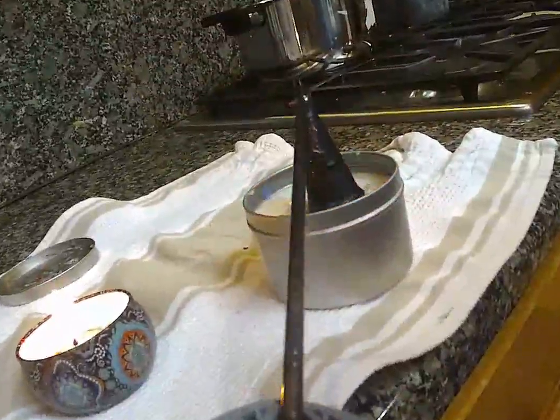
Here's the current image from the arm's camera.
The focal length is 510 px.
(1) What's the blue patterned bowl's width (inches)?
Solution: 2.3 inches
